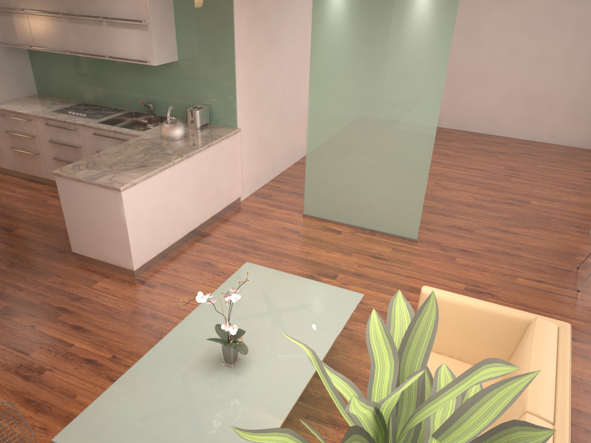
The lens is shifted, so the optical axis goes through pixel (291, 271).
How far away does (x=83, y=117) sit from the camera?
19.0 feet

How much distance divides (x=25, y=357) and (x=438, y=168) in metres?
5.77

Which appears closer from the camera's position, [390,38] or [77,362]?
[77,362]

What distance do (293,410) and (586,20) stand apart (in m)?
7.52

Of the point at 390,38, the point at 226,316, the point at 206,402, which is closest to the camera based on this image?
the point at 206,402

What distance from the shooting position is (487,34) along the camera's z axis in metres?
8.08

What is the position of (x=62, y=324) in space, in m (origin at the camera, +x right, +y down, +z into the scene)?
(-1.82, 0.43, 4.05)

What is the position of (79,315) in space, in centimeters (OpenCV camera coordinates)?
(-173, 37, 415)

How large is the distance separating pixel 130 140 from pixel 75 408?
2898 mm

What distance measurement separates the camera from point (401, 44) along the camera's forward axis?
453cm

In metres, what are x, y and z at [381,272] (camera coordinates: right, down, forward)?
(0.85, 0.02, 4.84)

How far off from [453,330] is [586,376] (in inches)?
51.7

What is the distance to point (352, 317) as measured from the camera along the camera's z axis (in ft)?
13.9

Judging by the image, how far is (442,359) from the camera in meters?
3.20

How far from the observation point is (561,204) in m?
6.31

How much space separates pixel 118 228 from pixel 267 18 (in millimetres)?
2993

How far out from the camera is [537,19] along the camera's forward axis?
771 cm

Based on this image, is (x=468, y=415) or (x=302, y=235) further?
(x=302, y=235)

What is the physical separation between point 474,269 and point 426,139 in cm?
132

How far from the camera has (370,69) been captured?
4746 millimetres

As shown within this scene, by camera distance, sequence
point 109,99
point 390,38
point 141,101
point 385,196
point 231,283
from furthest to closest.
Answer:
point 109,99, point 141,101, point 385,196, point 390,38, point 231,283

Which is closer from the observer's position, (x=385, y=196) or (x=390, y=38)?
(x=390, y=38)

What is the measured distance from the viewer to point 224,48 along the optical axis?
524 cm
